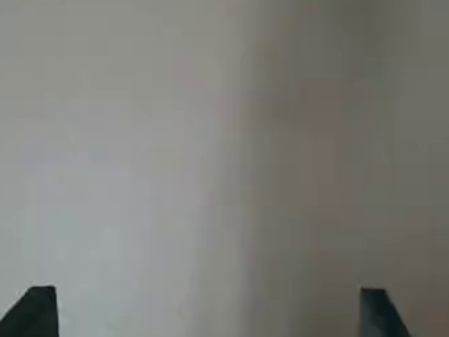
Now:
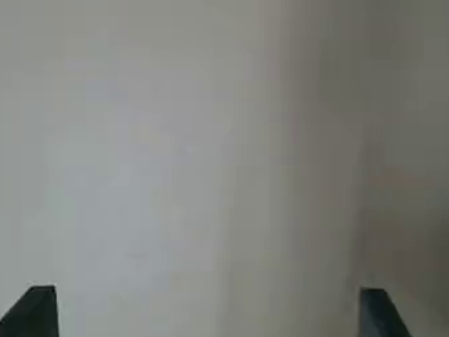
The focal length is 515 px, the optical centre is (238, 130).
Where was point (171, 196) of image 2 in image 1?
[155, 264]
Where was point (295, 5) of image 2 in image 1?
[286, 75]
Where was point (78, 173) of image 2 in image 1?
[59, 239]
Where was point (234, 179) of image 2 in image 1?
[221, 247]
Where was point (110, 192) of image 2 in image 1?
[92, 259]
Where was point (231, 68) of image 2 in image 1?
[221, 135]
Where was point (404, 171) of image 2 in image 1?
[392, 242]
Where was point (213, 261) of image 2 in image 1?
[196, 332]
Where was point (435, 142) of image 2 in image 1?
[423, 213]
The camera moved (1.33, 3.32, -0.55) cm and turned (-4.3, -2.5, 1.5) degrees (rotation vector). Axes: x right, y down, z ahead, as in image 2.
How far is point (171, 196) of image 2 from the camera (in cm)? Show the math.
Same point in image 1: (155, 264)
Lens distortion: small
Corrected for the turn = (155, 264) rotated by (4.3, 2.5, -1.5) degrees = (182, 225)
Shift in y = 225 - 196 = 29 px
Pixels from centre = 225 - 130 = 95 px
Depth = (focal length * move down - pixels from centre * move ahead) / shift = (515 * 3.32 - 95 * (-0.55)) / 29 = (1709.8 - (-52.25)) / 29 = 1762.05 / 29 = 60.8 cm
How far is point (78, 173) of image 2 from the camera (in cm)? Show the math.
Same point in image 1: (59, 239)
Lens distortion: small
Corrected for the turn = (59, 239) rotated by (4.3, 2.5, -1.5) degrees = (88, 202)
Shift in y = 202 - 173 = 29 px
Pixels from centre = 202 - 130 = 72 px
Depth = (focal length * move down - pixels from centre * move ahead) / shift = (515 * 3.32 - 72 * (-0.55)) / 29 = (1709.8 - (-39.6)) / 29 = 1749.4 / 29 = 60.3 cm
